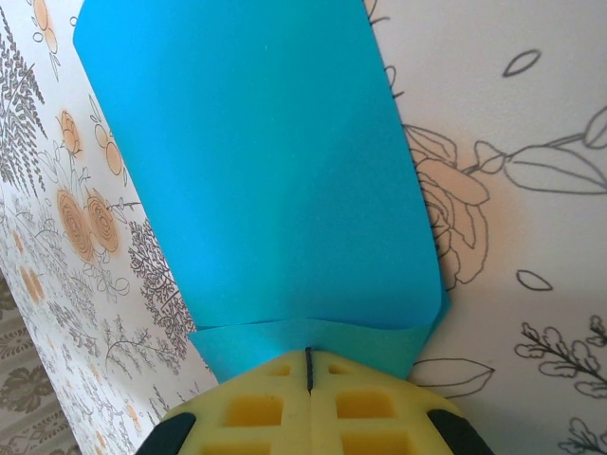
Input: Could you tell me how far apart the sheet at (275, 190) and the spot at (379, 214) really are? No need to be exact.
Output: 26 mm.
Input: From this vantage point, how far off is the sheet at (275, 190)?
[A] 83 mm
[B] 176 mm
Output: [A] 83 mm
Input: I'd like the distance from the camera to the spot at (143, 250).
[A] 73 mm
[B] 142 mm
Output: [B] 142 mm
